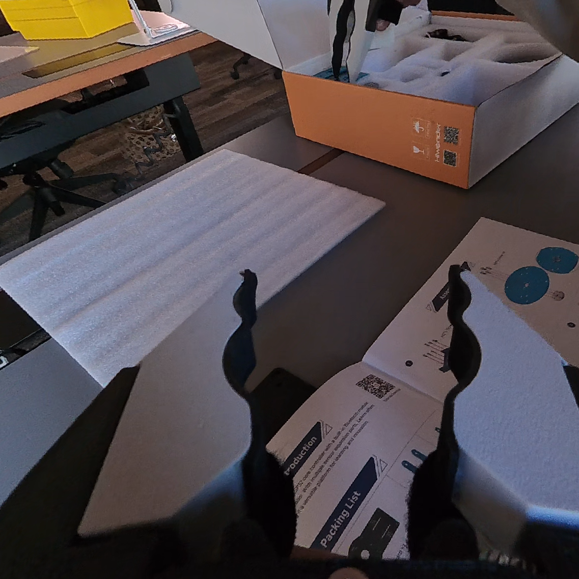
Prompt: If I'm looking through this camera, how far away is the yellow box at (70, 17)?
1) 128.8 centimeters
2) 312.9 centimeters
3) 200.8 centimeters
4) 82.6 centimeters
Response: 1

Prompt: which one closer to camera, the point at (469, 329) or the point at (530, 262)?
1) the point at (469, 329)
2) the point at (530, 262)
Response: 1

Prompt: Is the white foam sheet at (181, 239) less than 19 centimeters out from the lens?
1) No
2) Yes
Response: 1

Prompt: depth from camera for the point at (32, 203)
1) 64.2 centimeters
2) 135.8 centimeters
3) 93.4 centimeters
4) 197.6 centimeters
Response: 4

